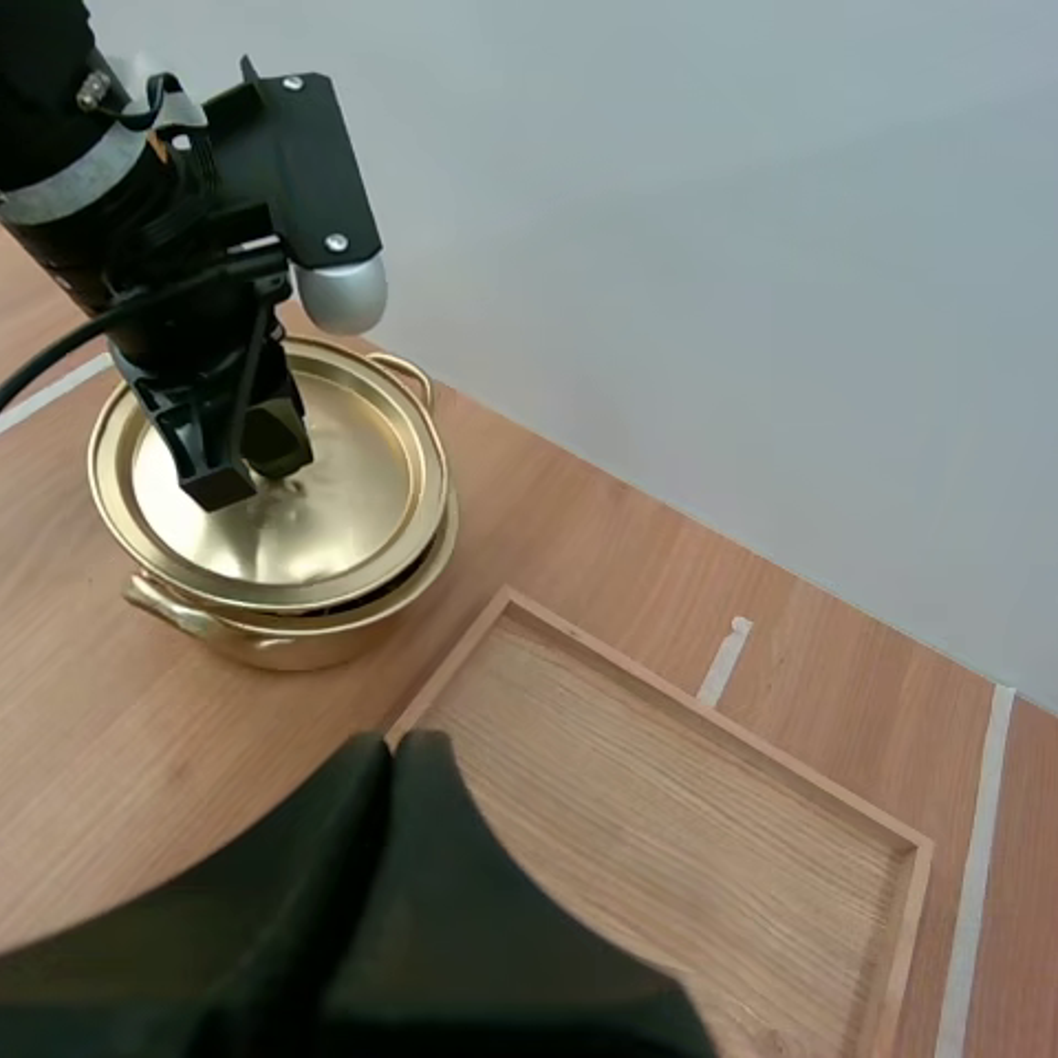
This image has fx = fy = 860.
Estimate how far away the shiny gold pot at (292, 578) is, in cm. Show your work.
True size ≈ 16.3 cm
Opposite edges: (128, 552), (446, 464)
Size in the image = √((446 - 128)² + (552 - 464)²) = 330 px
Distance = focal length × true size / size in the image = 860 × 16.3 / 330 = 42.5 cm
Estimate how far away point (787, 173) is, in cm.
41.2
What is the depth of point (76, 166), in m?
0.250
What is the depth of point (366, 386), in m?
0.467
